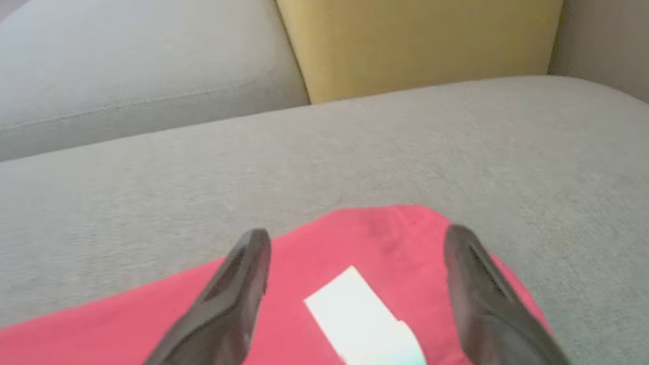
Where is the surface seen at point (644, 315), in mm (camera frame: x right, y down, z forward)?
(147, 61, 185)

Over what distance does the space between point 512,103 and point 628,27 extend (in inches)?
7.83

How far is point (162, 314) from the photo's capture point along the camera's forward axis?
0.635 ft

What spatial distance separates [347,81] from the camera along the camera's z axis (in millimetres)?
516

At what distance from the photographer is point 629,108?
13.97 inches

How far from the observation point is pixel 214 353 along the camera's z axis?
76 millimetres

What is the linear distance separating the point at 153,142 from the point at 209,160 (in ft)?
0.241

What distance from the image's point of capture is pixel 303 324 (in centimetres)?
17.0

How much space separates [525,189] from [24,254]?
302 millimetres

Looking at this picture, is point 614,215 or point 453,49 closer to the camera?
point 614,215

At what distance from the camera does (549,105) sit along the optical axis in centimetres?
35.8

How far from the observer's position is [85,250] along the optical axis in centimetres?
25.2

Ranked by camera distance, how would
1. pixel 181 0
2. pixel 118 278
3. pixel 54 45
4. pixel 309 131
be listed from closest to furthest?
pixel 118 278 < pixel 309 131 < pixel 54 45 < pixel 181 0

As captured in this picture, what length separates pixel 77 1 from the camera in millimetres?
850

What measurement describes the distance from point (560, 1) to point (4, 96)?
0.678 metres

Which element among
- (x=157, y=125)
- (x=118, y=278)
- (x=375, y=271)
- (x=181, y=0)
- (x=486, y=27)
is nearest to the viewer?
(x=375, y=271)

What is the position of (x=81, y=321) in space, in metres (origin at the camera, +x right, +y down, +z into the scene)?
(-0.108, 0.062, 0.195)

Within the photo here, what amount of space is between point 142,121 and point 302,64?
0.221 meters

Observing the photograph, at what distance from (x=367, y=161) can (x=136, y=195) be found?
156mm

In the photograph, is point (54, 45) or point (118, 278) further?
point (54, 45)

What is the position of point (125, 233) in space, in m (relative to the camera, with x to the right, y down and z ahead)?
(-0.117, 0.031, 0.260)

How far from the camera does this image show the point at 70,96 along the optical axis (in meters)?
0.545
